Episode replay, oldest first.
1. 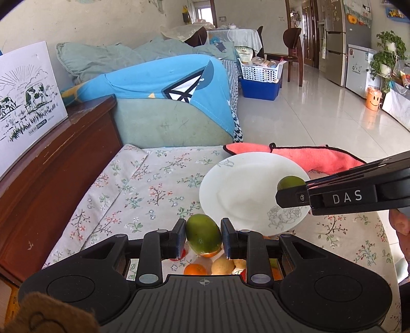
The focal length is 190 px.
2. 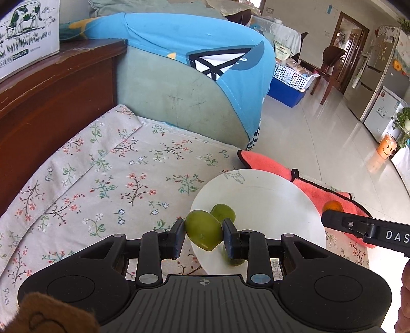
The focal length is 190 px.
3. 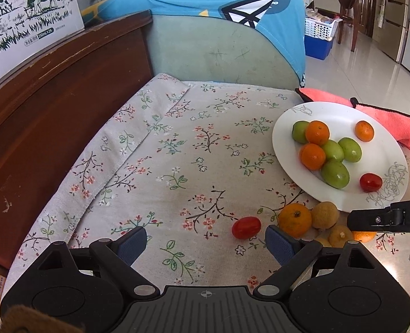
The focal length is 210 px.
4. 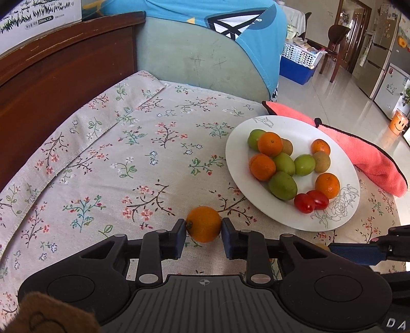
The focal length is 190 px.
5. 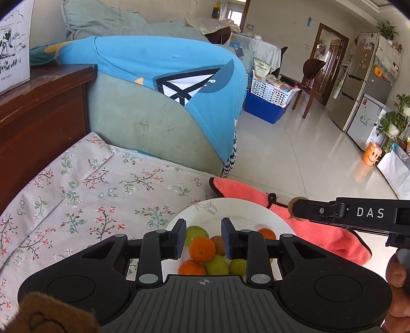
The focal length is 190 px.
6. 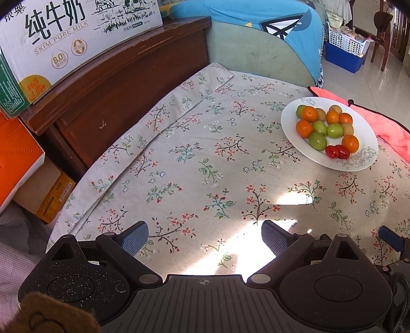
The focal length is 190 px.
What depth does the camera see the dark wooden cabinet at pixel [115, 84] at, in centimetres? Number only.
27
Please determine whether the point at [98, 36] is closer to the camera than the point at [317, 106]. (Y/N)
Y
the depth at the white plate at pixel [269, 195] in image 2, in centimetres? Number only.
29
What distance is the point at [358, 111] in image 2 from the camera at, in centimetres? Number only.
217
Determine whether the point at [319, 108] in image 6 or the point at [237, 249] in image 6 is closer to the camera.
point at [237, 249] in image 6
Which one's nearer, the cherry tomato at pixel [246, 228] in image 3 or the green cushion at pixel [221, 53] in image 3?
cherry tomato
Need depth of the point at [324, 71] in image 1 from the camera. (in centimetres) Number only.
271
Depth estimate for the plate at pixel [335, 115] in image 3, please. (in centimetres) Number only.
28
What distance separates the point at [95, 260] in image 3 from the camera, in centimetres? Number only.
8
